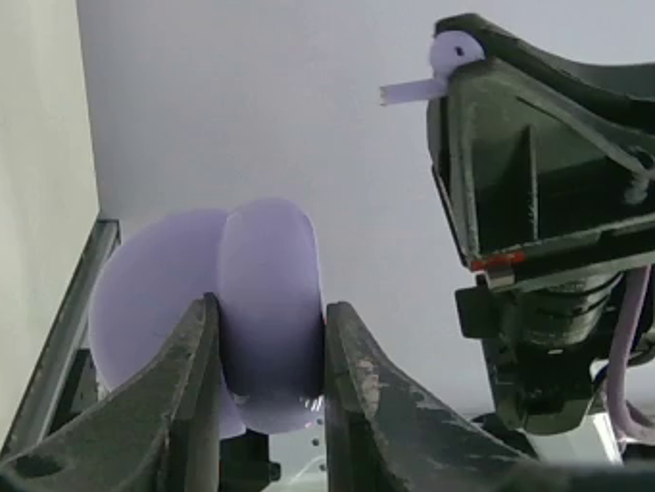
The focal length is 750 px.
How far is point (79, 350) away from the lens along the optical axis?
586 millimetres

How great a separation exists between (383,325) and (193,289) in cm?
71.9

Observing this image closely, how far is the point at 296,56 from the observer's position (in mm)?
719

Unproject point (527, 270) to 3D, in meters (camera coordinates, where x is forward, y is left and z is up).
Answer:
(0.280, -0.073, -0.009)

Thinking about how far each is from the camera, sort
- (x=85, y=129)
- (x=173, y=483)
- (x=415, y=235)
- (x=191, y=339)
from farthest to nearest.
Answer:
(x=415, y=235), (x=85, y=129), (x=191, y=339), (x=173, y=483)

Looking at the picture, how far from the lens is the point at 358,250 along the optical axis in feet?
2.69

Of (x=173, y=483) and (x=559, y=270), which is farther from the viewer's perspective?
(x=559, y=270)

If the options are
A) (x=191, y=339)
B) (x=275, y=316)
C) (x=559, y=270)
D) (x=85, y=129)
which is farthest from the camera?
(x=85, y=129)

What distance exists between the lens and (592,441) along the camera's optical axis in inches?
20.85

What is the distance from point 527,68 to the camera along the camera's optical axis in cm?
24.3

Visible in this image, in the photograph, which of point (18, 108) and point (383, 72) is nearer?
point (18, 108)

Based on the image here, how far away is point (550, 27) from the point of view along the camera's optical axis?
0.73 m

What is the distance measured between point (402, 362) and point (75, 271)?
0.41m

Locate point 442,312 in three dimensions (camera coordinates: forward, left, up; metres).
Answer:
(0.866, -0.130, -0.075)

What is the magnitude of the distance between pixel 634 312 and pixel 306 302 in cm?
24.6

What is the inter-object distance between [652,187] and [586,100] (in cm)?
3.8

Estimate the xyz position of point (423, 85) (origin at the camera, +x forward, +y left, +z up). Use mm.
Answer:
(223, -28, 48)

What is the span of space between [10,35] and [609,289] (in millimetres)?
372

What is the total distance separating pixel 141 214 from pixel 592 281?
56.4 cm

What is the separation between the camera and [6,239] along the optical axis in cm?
44.2

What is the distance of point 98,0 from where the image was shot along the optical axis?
2.216 feet

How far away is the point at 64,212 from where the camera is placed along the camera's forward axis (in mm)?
585

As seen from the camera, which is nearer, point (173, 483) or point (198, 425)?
point (173, 483)
